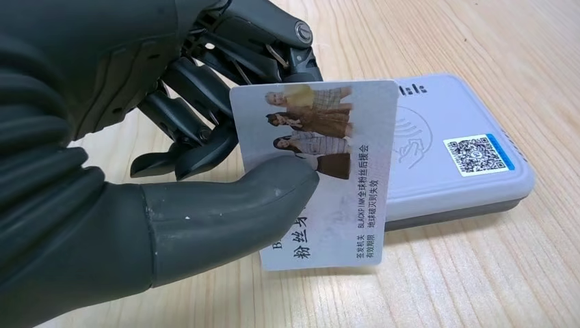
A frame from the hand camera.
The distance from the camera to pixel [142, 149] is 19.6 cm.
